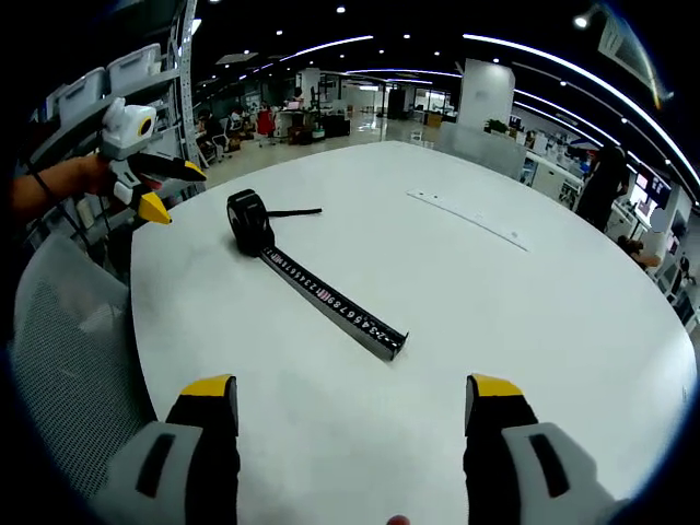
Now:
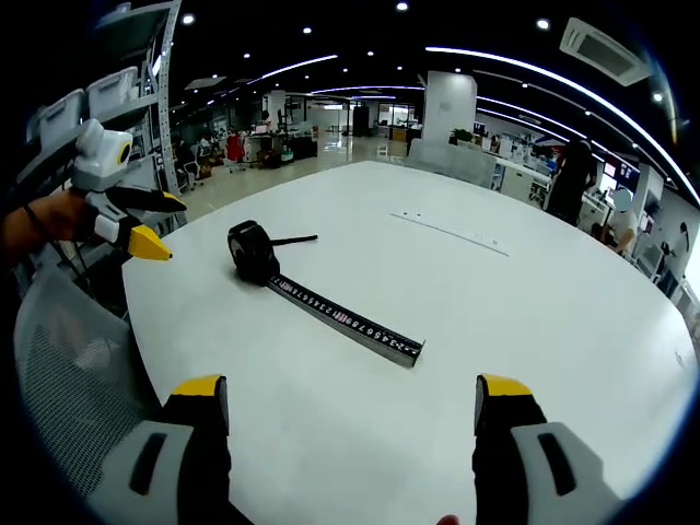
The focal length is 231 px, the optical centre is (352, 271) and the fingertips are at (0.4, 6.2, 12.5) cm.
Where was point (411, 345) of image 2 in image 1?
[393, 336]
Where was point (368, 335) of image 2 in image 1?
[347, 318]
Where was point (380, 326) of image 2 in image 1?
[362, 310]
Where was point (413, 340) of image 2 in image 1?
[396, 331]
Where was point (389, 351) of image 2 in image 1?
[368, 339]
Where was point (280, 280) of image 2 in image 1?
[272, 252]
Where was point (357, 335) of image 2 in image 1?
[336, 317]
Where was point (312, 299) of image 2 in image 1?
[299, 273]
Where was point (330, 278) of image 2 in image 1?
[325, 254]
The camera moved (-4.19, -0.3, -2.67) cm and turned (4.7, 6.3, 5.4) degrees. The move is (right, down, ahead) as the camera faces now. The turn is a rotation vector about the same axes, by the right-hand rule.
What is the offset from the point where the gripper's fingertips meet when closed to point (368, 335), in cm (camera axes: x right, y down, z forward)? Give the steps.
Match in image 1: (347, 318)
Lens distortion: small
Without the rotation = (347, 318) rotated by (-4.7, -6.3, -5.4) degrees = (327, 340)
Disparity in x = 327 − 368 = -41 px
Pixels from centre = 327 − 352 = -25 px
Depth = (focal length × move right − pixels from centre × move ahead) / disparity = (231 × (-4.19) − (-25) × (-2.67)) / (-41) = (-967.89 − 66.75) / (-41) = -1034.64 / (-41) = 25.2 cm
Right of the camera ≈ 1.7 cm
Down from the camera ≈ 7.2 cm
Offset = (right, down, depth) − fingertips = (1.7, 7.2, 25.2) − (0.4, 6.2, 12.5) = (1.3, 1.0, 12.7) cm
Is that point where the fingertips would close? no
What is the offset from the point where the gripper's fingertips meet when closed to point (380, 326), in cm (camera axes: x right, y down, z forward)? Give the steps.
Match in image 1: (362, 310)
Lens distortion: small
Without the rotation = (362, 310) rotated by (-4.7, -6.3, -5.4) degrees = (341, 330)
Disparity in x = 341 − 380 = -39 px
Pixels from centre = 341 − 352 = -11 px
Depth = (focal length × move right − pixels from centre × move ahead) / disparity = (231 × (-4.19) − (-11) × (-2.67)) / (-39) = (-967.89 − 29.37) / (-39) = -997.26 / (-39) = 25.6 cm
Right of the camera ≈ 3.1 cm
Down from the camera ≈ 6.3 cm
Offset = (right, down, depth) − fingertips = (3.1, 6.3, 25.6) − (0.4, 6.2, 12.5) = (2.7, 0.1, 13.1) cm
Is that point where the fingertips would close? no
